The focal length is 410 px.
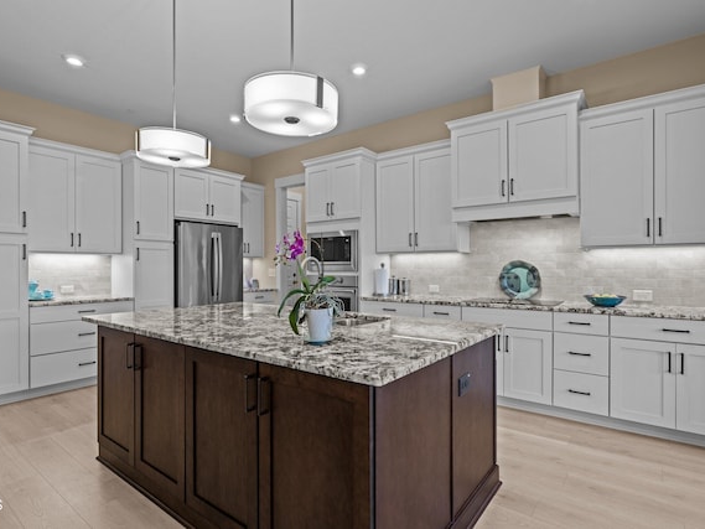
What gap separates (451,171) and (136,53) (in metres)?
2.96

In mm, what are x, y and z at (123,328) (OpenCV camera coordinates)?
(-1248, 351, 2264)

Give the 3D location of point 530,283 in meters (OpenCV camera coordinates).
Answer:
(1.71, 0.18, 3.92)

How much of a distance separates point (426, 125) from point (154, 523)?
4.31 metres

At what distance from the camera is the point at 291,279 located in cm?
584

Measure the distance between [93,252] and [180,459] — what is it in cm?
335

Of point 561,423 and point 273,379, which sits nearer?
point 273,379

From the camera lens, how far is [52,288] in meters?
4.49

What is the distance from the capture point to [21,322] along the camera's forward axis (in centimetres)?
384

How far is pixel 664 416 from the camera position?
9.38 ft

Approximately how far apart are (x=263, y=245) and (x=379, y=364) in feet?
17.7

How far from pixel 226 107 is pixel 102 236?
6.46 feet

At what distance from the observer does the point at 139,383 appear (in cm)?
227

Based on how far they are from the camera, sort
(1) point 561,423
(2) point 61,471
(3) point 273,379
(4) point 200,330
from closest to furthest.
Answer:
1. (3) point 273,379
2. (4) point 200,330
3. (2) point 61,471
4. (1) point 561,423

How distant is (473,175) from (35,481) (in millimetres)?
3959

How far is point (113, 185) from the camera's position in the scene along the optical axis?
15.4 feet

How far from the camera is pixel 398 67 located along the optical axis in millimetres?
3688

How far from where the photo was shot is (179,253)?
16.7 ft

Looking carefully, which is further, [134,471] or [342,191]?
[342,191]

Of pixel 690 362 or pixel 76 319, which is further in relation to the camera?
pixel 76 319

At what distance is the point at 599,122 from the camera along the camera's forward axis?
3.33 meters

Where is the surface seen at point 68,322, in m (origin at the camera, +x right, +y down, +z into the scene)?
(-2.83, 0.58, 4.15)

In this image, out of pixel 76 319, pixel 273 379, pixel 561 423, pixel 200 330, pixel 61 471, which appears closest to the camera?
pixel 273 379
